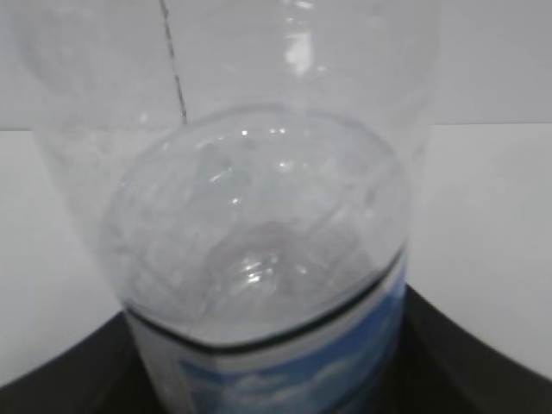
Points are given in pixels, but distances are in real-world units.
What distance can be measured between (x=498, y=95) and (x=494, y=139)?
37 mm

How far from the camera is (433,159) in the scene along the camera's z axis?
1.055ft

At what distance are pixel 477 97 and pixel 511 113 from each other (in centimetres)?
3.5

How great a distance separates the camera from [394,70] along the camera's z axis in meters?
0.346

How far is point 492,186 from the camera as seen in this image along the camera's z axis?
0.290 m

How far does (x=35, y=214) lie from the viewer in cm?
28.9

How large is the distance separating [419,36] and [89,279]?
0.943ft

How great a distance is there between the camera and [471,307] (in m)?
0.209

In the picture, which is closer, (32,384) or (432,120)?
(32,384)

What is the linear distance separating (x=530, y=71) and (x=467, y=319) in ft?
0.753

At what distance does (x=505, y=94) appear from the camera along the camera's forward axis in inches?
13.64

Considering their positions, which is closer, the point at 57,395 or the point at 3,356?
the point at 57,395

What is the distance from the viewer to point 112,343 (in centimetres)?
8.2

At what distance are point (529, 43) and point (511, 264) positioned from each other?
187mm

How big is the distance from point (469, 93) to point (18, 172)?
0.365 meters

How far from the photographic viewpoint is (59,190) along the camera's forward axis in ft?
1.049

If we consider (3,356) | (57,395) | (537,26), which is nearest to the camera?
(57,395)

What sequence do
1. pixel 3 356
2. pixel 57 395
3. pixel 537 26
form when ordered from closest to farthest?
pixel 57 395
pixel 3 356
pixel 537 26

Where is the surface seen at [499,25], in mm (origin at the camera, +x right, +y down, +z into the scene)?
(164, -122, 315)

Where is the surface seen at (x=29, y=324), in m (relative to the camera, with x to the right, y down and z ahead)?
(-0.124, 0.067, 0.213)

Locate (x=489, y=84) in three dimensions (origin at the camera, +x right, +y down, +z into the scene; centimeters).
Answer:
(16.9, -8.6, 34.2)

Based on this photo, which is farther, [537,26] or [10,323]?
[537,26]

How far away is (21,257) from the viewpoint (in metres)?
0.254
